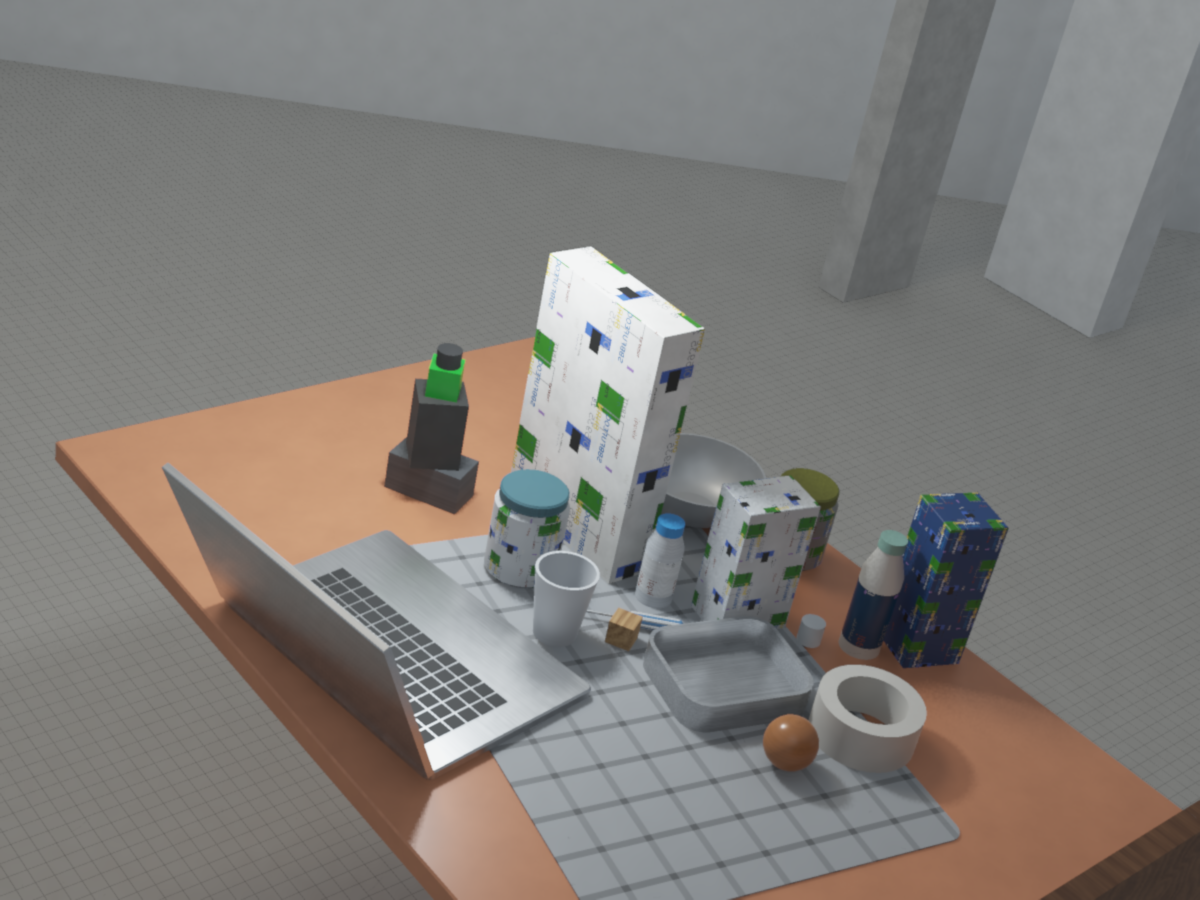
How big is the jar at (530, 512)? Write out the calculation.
Physical size ≈ 13.1 cm
Opposite edges: (515, 586), (539, 470)
Size in pixels = √((539 - 515)² + (586 - 470)²) = 118 px
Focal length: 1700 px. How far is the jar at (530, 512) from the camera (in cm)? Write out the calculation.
Distance = focal length · physical size / size in pixels = 1700 · 13.1 / 118 = 188.7 cm
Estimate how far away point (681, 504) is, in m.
1.992
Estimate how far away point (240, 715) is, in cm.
264.0
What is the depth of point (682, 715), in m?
1.733
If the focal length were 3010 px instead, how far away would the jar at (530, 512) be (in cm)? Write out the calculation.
Distance = focal length · physical size / size in pixels = 3010 · 13.1 / 118 = 334.2 cm
